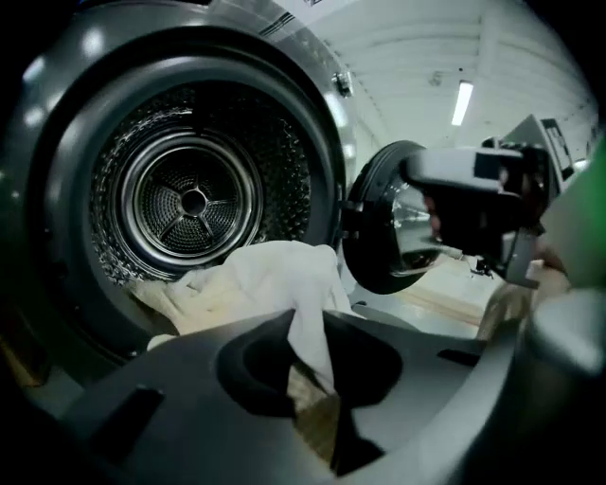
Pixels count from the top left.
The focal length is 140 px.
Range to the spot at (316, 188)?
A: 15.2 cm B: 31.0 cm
B
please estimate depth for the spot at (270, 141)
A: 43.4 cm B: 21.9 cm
A
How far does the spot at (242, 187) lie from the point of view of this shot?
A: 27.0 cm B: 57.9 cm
B
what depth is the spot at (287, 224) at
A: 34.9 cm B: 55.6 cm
B
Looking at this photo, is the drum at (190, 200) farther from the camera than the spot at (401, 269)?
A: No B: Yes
B
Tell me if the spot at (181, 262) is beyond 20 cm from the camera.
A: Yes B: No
A
